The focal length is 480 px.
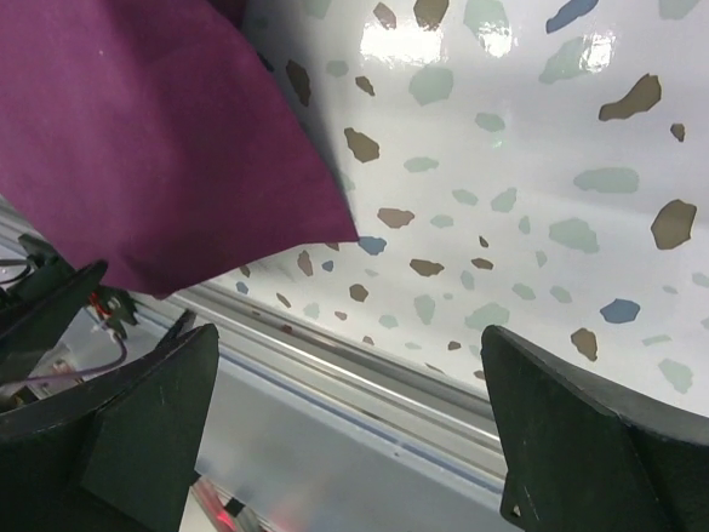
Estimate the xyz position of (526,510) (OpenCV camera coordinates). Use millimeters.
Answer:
(40, 57, 109)

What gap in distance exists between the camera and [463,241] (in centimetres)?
22.1

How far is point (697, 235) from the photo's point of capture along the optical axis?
164 millimetres

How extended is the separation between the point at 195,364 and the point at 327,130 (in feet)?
0.457

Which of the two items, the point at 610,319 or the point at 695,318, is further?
the point at 610,319

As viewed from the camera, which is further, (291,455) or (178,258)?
(291,455)

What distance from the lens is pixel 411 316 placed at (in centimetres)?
27.4

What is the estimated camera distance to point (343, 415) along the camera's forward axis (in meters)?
0.393

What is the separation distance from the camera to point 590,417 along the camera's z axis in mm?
80

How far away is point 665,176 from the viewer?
0.159 metres

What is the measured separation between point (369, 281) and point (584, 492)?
0.199 meters

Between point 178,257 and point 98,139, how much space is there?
7.8 cm

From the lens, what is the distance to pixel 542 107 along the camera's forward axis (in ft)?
0.550

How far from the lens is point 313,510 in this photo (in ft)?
1.954

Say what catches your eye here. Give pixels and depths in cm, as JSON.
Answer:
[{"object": "table", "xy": [539, 160], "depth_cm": 17.9}]

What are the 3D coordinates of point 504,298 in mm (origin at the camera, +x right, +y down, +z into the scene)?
(72, 16, 228)

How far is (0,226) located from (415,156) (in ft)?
2.092

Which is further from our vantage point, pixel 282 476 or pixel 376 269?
pixel 282 476
